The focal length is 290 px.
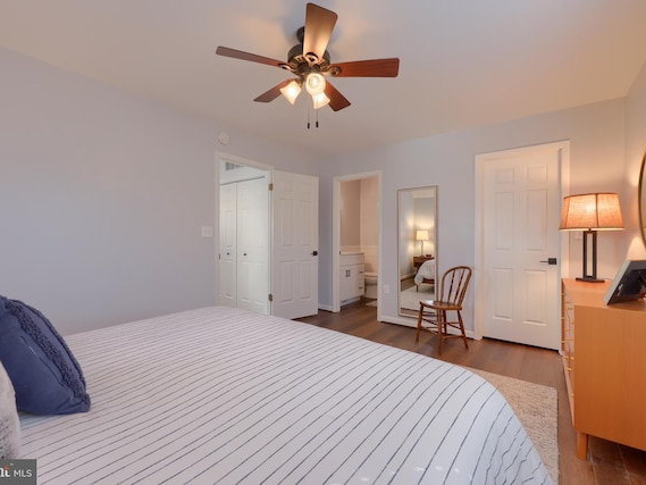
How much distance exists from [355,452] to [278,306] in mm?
3244

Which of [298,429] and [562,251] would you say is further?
[562,251]

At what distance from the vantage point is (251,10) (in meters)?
1.62

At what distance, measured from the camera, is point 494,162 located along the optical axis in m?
3.23

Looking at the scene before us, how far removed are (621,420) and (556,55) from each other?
2.20 metres

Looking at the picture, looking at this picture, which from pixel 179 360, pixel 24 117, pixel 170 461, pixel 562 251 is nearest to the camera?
pixel 170 461

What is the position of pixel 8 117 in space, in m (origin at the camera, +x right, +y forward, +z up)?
(-2.14, 1.99, 0.85)

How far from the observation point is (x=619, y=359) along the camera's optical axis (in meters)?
1.45

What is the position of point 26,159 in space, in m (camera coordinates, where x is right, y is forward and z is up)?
(-2.09, 2.06, 0.58)

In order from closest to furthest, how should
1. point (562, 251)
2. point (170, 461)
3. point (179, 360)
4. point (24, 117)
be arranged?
point (170, 461) → point (179, 360) → point (24, 117) → point (562, 251)

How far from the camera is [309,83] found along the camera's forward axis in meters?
1.78

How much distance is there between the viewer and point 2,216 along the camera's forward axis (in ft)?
6.46

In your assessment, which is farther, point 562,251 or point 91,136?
point 562,251

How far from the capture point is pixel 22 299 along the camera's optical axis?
203 cm

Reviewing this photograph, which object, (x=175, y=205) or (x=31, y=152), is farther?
(x=175, y=205)

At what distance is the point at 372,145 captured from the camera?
12.9ft

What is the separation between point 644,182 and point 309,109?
257cm

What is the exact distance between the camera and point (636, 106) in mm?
2235

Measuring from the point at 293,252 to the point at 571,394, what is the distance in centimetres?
303

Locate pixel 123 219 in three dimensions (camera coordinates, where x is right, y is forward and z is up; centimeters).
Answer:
(-172, 251, 20)

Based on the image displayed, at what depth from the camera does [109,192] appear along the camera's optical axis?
243cm

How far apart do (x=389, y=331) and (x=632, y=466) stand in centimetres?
222

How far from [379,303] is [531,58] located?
2.93 meters
